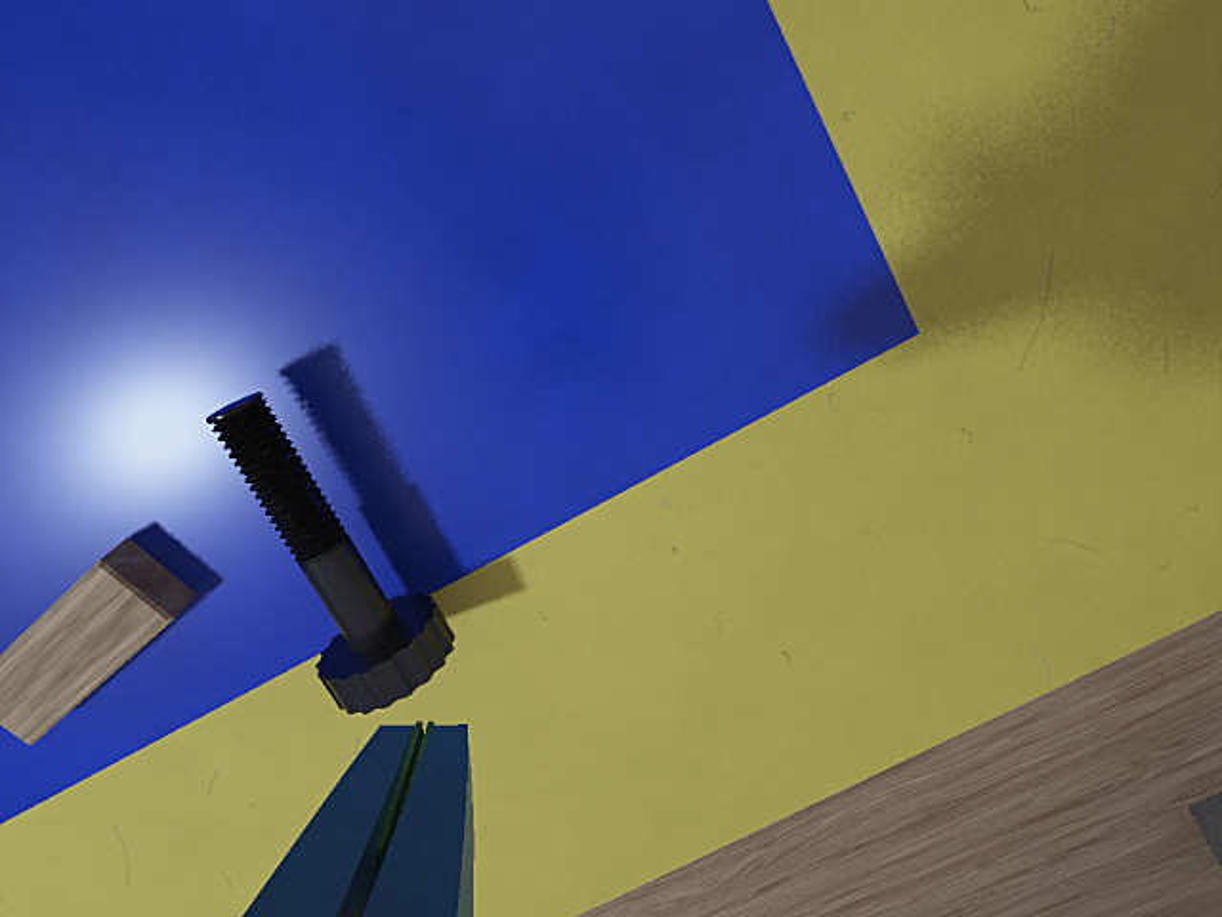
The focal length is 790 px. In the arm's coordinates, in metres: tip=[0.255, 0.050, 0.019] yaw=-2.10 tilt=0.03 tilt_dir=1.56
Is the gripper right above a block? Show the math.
Block: pixel (86, 639)
Where the gripper would land: (513, 482)
Gap right in the image ≈ -0.129 m
Gap up in the image ≈ -0.047 m
Image right, in the arm's axes = (cos(yaw), sin(yaw)) = (cos(-2.10), sin(-2.10)) = (-0.505, -0.863)
Image up, in the arm's axes = (-sin(yaw), cos(yaw)) = (0.863, -0.505)
Move = gap right * image right + gap up * image up = -0.129 * (-0.505, -0.863) + (-0.047) * (0.863, -0.505) = (0.025, 0.135) m
New position = tip + move = (0.255, 0.050) + (0.025, 0.135) = (0.280, 0.185) m
Length of the move = sqrt(0.025^2 + 0.135^2) = 0.137 m
Lined up (within 0.02 m)? 0.137 >= 0.02, so no
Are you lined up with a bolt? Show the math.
Bolt: pixel (337, 572)
Where the gripper would land: (513, 482)
Gap right in the image ≈ -0.046 m
Gap up in the image ≈ -0.016 m
Image right, in the arm's axes = (cos(yaw), sin(yaw)) = (cos(-2.10), sin(-2.10)) = (-0.505, -0.863)
Image up, in the arm's axes = (-sin(yaw), cos(yaw)) = (0.863, -0.505)
Move = gap right * image right + gap up * image up = -0.046 * (-0.505, -0.863) + (-0.016) * (0.863, -0.505) = (0.009, 0.048) m
New position = tip + move = (0.255, 0.050) + (0.009, 0.048) = (0.264, 0.098) m
Length of the move = sqrt(0.009^2 + 0.048^2) = 0.049 m
Lined up (within 0.02 m)? 0.049 >= 0.02, so no
